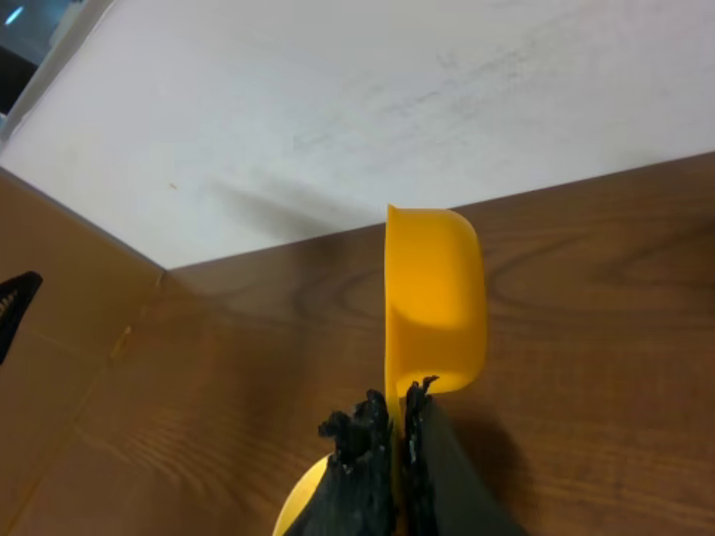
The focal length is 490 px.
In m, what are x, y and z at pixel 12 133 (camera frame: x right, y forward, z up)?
(-0.542, 0.785, 0.213)

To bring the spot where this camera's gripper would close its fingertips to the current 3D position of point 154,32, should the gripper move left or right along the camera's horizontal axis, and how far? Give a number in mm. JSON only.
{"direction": "left", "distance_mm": 200}

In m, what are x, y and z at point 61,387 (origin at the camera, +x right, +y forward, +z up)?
(-0.530, 0.896, -0.216)

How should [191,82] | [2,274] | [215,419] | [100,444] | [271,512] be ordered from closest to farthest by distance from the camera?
[271,512] → [191,82] → [215,419] → [100,444] → [2,274]

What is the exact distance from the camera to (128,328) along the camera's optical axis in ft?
3.219

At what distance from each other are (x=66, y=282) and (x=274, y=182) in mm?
547

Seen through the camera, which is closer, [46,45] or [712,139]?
[712,139]

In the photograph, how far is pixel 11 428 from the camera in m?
0.841

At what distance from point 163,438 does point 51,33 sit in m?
0.534

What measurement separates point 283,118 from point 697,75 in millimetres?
365

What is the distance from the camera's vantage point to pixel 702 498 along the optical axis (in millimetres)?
252

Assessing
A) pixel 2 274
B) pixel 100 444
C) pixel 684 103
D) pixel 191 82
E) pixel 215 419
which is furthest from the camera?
pixel 2 274

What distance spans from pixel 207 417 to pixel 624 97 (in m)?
0.571

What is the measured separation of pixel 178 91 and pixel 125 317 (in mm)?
594

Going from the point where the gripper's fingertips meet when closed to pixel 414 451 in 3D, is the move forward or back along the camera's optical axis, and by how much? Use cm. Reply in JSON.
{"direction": "back", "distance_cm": 2.3}

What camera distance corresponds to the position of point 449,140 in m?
0.449

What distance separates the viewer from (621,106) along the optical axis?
358 mm

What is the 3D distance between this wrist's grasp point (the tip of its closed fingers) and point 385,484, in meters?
0.028

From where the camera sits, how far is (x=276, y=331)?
2.071 feet

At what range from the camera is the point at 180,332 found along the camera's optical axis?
0.821 m

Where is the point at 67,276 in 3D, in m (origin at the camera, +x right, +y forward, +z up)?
(-0.534, 0.921, -0.015)

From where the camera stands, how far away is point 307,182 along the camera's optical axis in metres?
0.587

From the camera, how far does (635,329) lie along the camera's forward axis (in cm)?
32.6

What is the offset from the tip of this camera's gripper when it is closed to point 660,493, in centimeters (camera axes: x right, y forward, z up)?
(16.8, 17.0, -9.5)

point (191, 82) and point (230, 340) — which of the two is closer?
point (191, 82)

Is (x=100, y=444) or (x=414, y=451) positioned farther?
(x=100, y=444)

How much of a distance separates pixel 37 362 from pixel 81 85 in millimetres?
534
